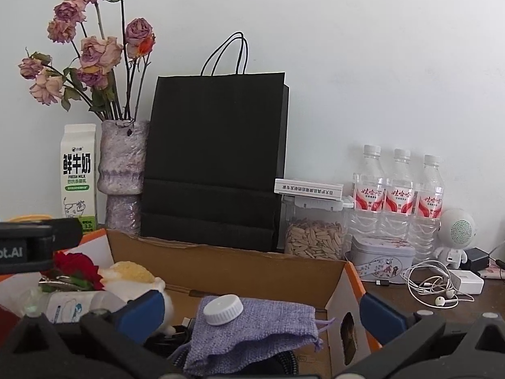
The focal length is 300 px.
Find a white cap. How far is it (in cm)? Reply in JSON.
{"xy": [223, 309], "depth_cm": 20.7}
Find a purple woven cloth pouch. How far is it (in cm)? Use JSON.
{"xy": [268, 329], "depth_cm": 17.3}
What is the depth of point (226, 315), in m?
0.205
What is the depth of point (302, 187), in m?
0.433
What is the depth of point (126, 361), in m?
0.061
